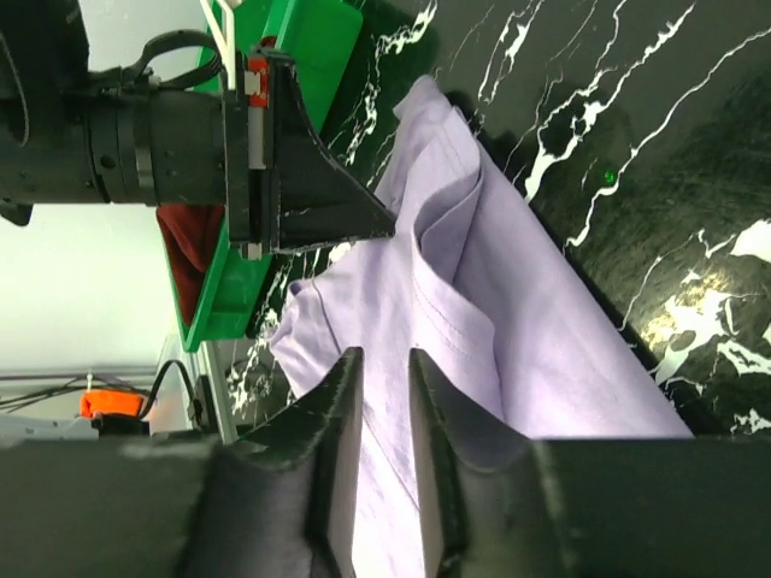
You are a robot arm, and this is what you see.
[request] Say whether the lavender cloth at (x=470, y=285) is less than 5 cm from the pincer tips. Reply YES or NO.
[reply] NO.
